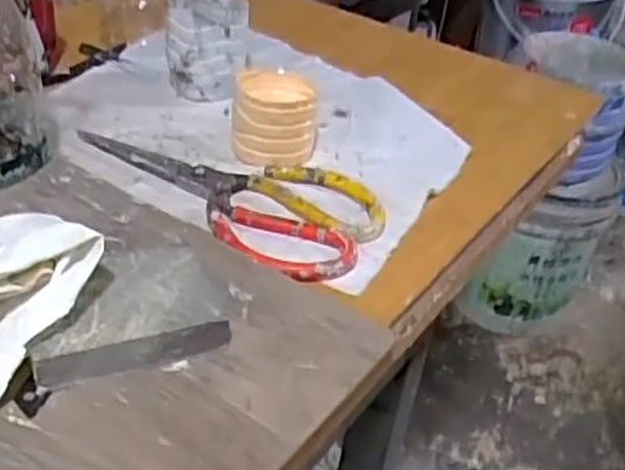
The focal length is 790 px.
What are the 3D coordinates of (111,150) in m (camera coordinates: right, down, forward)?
(-0.149, -0.063, 0.580)

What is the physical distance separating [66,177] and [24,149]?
36mm

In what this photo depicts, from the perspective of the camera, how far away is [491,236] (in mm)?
566

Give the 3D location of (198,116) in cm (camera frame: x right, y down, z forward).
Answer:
(-9.1, -9.5, 62.8)

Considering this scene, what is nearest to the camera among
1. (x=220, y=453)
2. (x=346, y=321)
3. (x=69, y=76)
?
(x=220, y=453)

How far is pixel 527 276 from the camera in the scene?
5.227ft

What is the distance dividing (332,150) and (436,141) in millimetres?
83

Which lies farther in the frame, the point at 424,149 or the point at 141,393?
the point at 424,149

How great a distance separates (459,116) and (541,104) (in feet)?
0.292

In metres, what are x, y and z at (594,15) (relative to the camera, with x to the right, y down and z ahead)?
(0.552, -0.431, 1.578)

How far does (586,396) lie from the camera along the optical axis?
5.141ft

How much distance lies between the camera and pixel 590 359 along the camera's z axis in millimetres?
1692

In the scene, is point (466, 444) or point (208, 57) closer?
point (208, 57)

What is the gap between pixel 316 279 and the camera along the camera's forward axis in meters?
0.486

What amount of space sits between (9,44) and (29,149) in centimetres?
7.0

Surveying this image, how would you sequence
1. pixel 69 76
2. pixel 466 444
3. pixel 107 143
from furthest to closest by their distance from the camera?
pixel 466 444
pixel 69 76
pixel 107 143

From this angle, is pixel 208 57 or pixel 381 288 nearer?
pixel 381 288

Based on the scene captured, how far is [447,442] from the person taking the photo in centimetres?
149.9

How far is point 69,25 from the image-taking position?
0.799 m

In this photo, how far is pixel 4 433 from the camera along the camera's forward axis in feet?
1.178

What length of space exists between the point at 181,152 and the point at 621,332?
57.93 inches

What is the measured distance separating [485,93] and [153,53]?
0.999 feet

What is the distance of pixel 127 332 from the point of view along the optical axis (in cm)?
38.8
